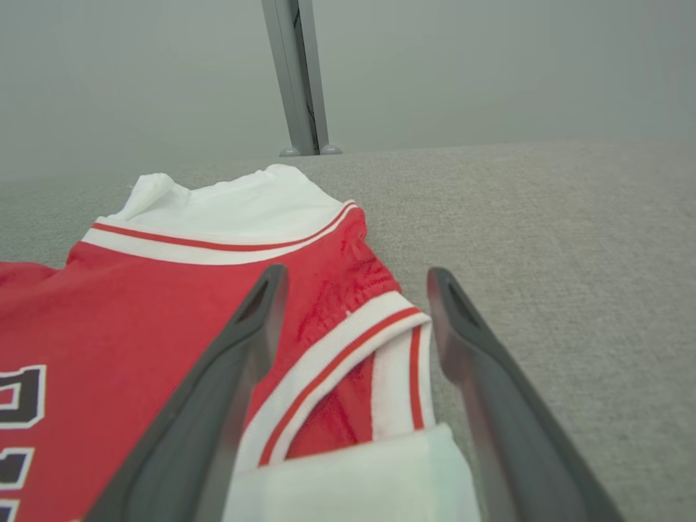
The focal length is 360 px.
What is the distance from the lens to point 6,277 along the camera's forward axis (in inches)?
7.19

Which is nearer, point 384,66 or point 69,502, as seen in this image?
point 69,502

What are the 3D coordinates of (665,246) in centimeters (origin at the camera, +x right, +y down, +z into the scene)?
(16.9, -0.8, 17.8)

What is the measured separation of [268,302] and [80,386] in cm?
9.9

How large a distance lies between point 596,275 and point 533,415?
0.441ft

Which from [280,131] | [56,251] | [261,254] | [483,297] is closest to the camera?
[483,297]

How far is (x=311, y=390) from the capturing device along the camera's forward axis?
123mm

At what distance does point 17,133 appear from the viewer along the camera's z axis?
0.61 meters

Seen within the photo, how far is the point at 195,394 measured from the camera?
67mm

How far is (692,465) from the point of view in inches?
4.10

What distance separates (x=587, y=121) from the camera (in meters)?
0.53

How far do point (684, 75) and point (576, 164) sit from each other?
1.400ft

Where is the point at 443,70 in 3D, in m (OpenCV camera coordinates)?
(0.139, -0.278, 0.506)

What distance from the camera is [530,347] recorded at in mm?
139

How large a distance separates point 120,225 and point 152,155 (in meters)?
0.50

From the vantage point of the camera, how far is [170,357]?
14.4 cm

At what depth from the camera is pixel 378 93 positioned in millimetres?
537

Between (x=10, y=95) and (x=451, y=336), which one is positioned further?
(x=10, y=95)

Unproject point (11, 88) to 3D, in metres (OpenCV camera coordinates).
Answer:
(-0.537, -0.276, 0.555)

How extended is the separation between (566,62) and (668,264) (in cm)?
44.8

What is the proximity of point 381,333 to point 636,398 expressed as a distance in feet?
0.31

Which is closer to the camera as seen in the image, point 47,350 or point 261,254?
point 47,350

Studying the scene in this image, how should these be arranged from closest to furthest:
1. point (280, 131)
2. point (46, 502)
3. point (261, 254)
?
point (46, 502) → point (261, 254) → point (280, 131)
